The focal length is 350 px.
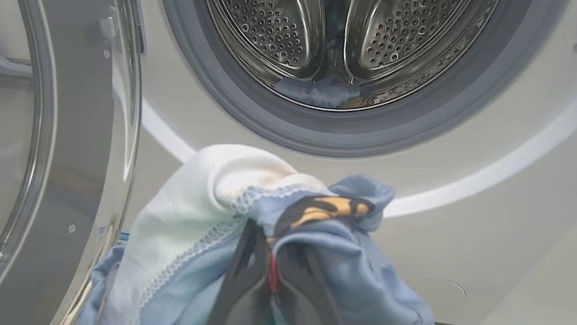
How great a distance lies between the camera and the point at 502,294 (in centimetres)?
48.7

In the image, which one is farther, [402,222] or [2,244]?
[402,222]

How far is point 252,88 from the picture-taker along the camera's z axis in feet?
1.213

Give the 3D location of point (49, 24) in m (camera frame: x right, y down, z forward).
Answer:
(-0.145, -0.083, 0.197)

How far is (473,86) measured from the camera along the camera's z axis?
328 millimetres

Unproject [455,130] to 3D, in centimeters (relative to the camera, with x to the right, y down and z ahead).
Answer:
(16.6, -3.1, 35.9)

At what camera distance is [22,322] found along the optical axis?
188 mm

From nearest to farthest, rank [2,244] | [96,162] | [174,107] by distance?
[2,244] → [96,162] → [174,107]

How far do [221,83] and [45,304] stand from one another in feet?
0.760

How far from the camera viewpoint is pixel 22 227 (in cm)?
19.4

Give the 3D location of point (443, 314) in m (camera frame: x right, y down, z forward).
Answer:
(0.227, 0.224, 0.524)

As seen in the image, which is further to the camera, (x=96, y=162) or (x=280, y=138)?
(x=280, y=138)

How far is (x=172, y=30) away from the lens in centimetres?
30.9

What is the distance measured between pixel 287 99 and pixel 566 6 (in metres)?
0.259

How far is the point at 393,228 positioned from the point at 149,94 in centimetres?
31.1

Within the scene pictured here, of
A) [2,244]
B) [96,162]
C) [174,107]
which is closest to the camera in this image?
[2,244]

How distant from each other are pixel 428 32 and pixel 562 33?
1.088 feet

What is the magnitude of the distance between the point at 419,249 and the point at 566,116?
209 millimetres

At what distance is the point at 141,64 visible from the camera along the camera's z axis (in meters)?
0.328

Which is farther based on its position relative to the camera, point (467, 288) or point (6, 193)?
point (467, 288)

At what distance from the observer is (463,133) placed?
1.180 ft

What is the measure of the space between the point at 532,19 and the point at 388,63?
356 millimetres

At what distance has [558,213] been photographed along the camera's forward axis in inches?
15.37
